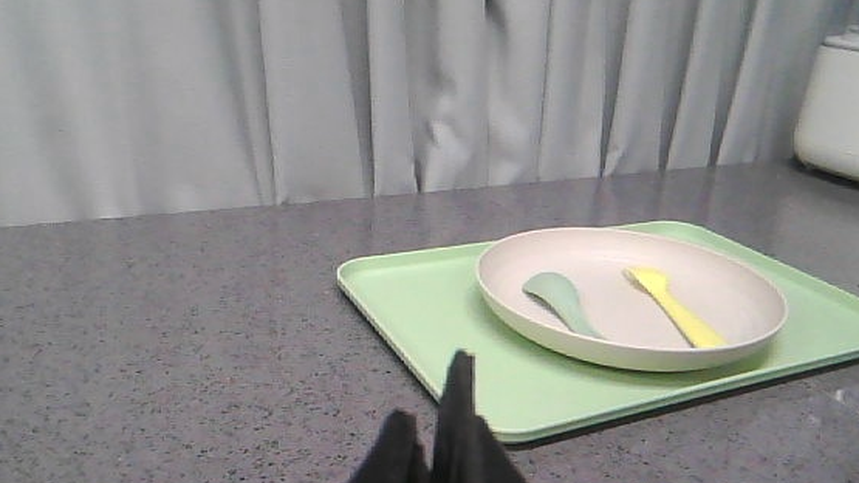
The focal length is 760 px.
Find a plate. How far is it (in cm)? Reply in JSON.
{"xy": [712, 284], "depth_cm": 61.0}
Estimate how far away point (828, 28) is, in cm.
102.4
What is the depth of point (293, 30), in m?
0.72
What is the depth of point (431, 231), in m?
0.74
